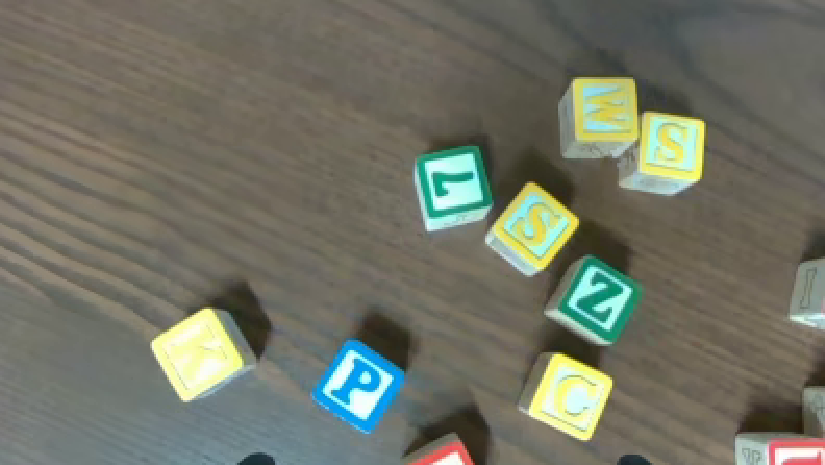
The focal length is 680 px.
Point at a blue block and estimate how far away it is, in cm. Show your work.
Position in the image: (357, 390)
Endpoints: (340, 415), (378, 356)
Apparent size = √((378 − 340)² + (415 − 356)²) = 70 px
Actual size ≈ 3.0 cm
Distance from the camera = focal length × actual size / apparent size = 680 × 3.0 / 70 = 29.1 cm
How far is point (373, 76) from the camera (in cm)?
34.4
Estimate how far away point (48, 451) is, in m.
0.310
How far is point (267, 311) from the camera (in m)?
0.324
